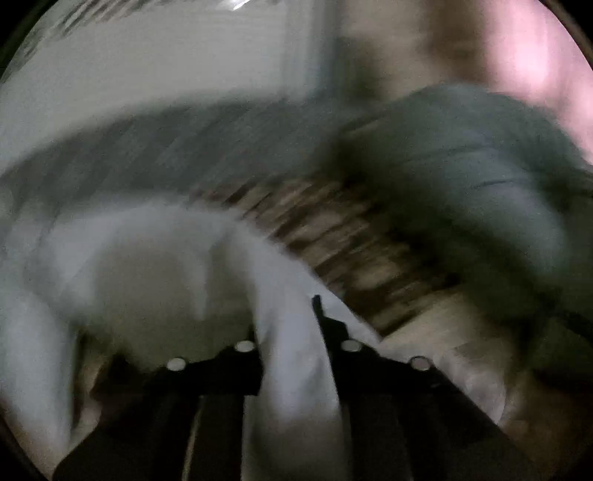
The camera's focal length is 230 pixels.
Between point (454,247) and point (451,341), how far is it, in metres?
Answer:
0.156m.
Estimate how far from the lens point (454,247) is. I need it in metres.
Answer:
0.301m.
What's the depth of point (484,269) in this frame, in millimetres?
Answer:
258mm.
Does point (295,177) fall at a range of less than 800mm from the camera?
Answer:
Yes.
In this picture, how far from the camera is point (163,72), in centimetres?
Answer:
46.8cm.
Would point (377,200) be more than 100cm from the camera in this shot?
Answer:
No.
